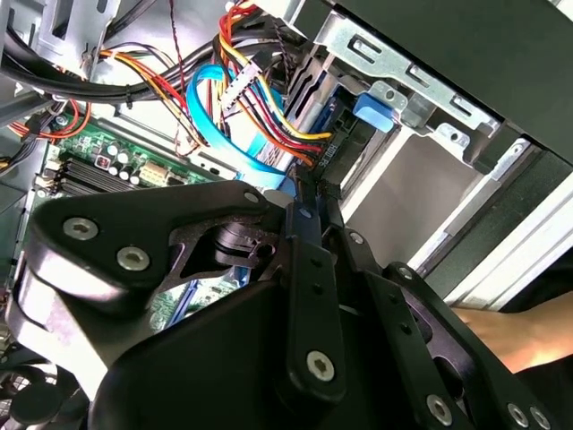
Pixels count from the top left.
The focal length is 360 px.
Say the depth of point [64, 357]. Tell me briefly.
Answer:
I'd estimate 7.0 cm.
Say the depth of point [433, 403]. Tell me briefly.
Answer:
I'd estimate 6.5 cm.
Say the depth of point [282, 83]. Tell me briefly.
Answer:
I'd estimate 25.6 cm.
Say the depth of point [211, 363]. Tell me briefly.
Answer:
I'd estimate 6.3 cm.
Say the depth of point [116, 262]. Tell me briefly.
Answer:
I'd estimate 6.6 cm.
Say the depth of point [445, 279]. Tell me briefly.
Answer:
I'd estimate 17.7 cm.
